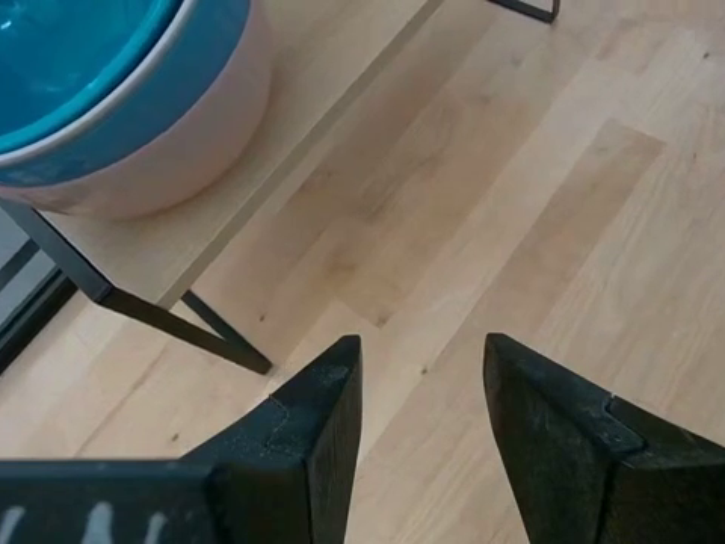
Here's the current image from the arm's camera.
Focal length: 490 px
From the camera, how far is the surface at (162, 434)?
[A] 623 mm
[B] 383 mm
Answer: [B]
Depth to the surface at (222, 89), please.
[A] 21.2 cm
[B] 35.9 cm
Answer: [A]
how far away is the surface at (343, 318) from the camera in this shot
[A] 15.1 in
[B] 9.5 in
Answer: [A]
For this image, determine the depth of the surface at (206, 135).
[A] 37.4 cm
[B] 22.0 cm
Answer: [B]
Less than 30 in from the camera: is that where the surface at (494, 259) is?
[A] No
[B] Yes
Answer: [B]
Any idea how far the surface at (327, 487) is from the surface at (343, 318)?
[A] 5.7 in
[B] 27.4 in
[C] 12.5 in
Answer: [C]
